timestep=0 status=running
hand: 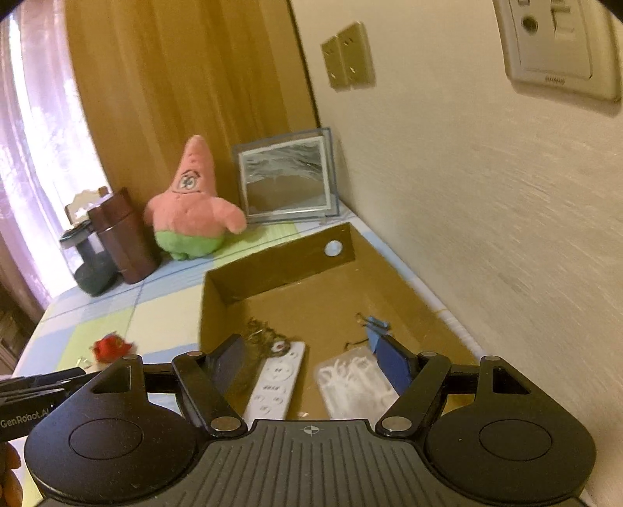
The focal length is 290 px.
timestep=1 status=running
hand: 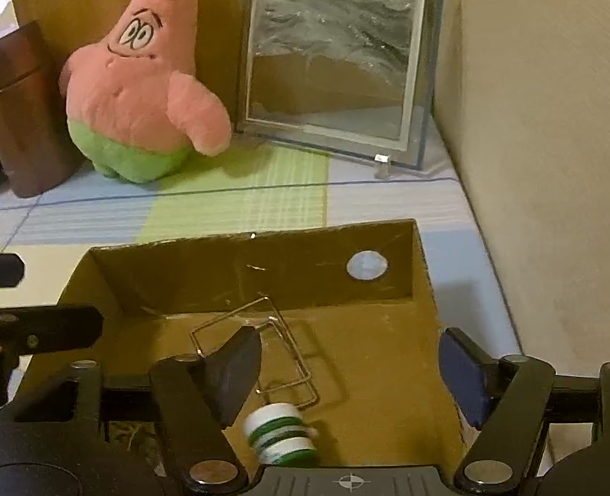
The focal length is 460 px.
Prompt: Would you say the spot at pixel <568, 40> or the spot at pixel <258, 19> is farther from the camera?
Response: the spot at pixel <258, 19>

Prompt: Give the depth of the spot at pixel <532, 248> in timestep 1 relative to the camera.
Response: 24.5 cm

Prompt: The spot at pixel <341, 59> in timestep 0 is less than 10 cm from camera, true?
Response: no

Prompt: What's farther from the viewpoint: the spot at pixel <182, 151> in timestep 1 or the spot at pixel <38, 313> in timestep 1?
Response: the spot at pixel <182, 151> in timestep 1

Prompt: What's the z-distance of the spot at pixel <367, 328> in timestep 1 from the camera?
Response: 29.0 cm

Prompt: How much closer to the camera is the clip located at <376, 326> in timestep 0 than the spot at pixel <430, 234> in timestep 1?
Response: 5.1 cm

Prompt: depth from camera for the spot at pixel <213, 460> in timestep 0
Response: 4.5 cm

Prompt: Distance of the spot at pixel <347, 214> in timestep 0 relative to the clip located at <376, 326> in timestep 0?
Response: 31.3 cm

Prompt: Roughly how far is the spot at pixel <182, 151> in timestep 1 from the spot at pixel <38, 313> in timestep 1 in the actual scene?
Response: 32.2 cm

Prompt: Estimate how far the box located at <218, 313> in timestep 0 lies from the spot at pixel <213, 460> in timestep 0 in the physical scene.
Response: 33.3 cm

